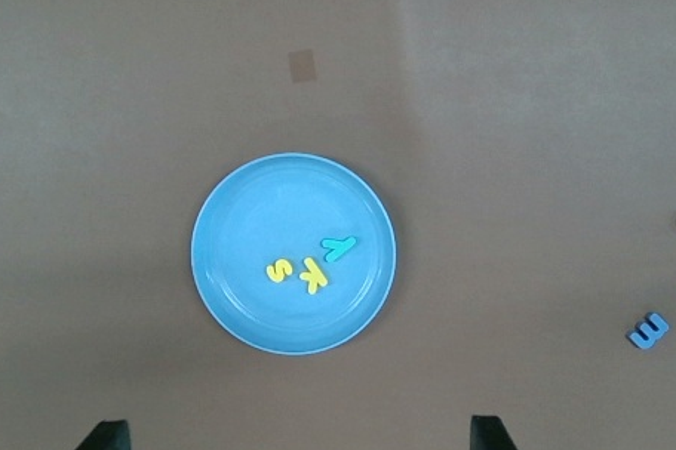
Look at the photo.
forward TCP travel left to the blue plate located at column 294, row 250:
40.8 centimetres
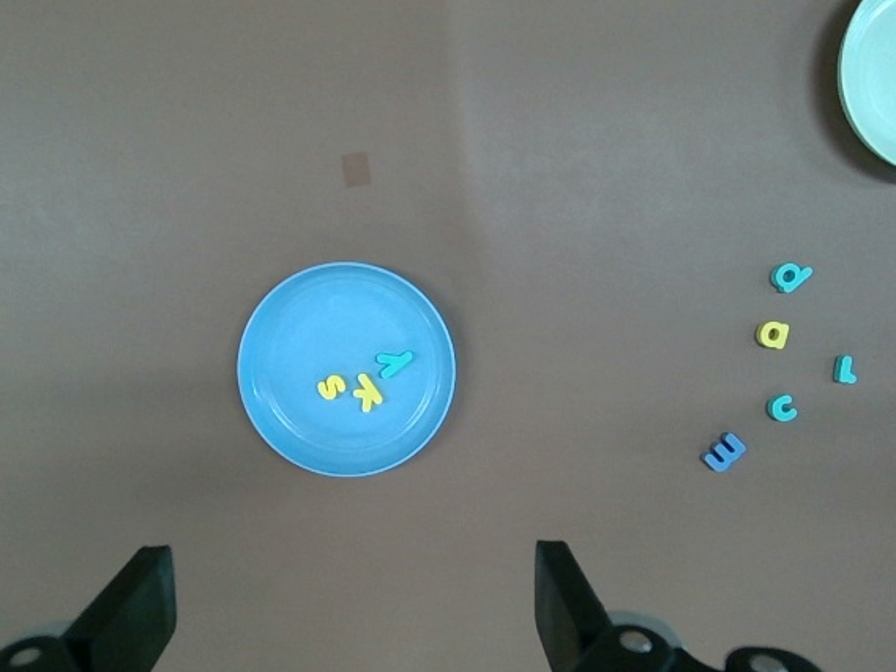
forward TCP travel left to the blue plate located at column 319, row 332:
40.9 centimetres
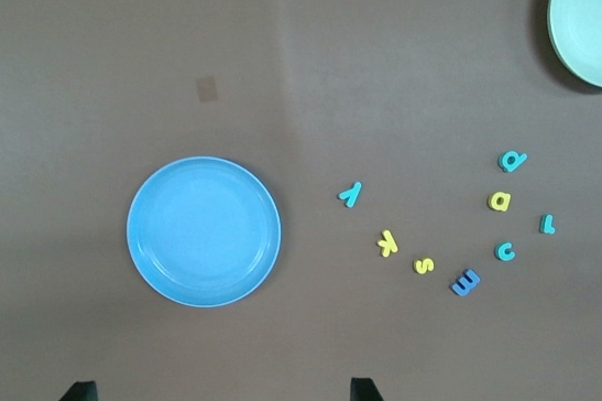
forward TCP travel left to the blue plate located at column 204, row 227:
40.7 centimetres
